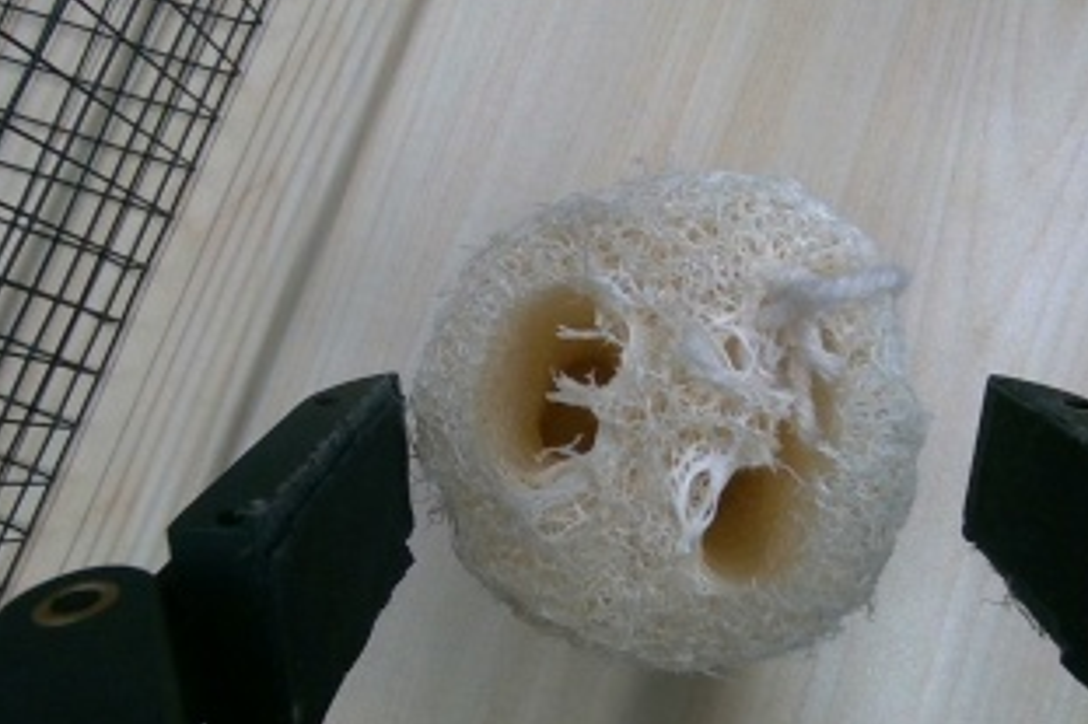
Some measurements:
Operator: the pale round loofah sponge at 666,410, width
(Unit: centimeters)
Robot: The pale round loofah sponge at 666,410: about 5.8 cm.
